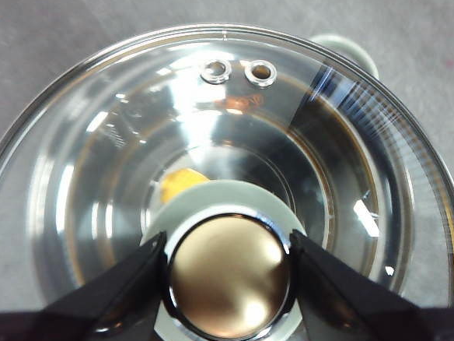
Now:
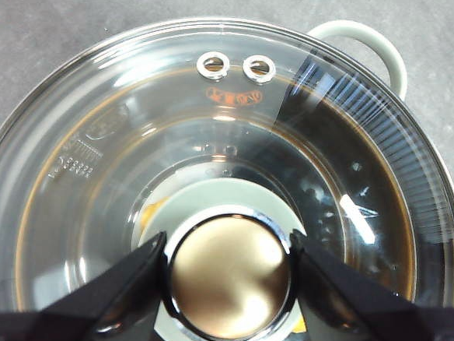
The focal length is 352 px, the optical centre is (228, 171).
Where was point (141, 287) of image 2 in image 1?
on the gripper
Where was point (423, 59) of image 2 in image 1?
[400, 80]
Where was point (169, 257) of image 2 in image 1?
moved
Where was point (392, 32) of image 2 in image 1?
[374, 57]
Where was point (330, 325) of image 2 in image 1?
on the gripper
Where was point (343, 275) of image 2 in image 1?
on the gripper
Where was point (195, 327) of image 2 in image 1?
moved
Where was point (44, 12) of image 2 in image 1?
[87, 24]
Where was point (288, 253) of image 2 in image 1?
moved
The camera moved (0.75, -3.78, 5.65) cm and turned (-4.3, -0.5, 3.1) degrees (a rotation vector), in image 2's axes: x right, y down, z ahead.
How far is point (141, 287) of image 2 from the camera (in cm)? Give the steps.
Match in image 1: it moves with the camera, so can't triangulate
Depth ≈ 9.8 cm
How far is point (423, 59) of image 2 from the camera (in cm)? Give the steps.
Match in image 1: (400, 80)
Lens distortion: small
Without the rotation = (400, 80) rotated by (4.3, 0.5, -3.1) degrees = (402, 41)
Shift in x = 402 − 423 = -21 px
Pixels from centre = 402 − 228 = 174 px
Depth = (focal length × move right − pixels from centre × move ahead) / shift = (352 × 0.75 − 174 × 5.65) / (-21) = (264 − 983.1) / (-21) = -719.1 / (-21) = 34.2 cm
